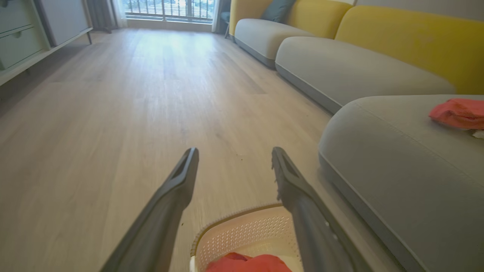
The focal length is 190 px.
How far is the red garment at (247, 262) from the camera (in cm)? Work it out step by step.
True size ≈ 17.4 cm
Edges: (211, 262), (283, 262)
Apparent size = 283 - 211 = 72 px
Distance from the camera = focal length * true size / apparent size = 190 * 17.4 / 72 = 45.9 cm
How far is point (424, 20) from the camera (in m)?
1.161
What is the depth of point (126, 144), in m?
0.826
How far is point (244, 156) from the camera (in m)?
0.838
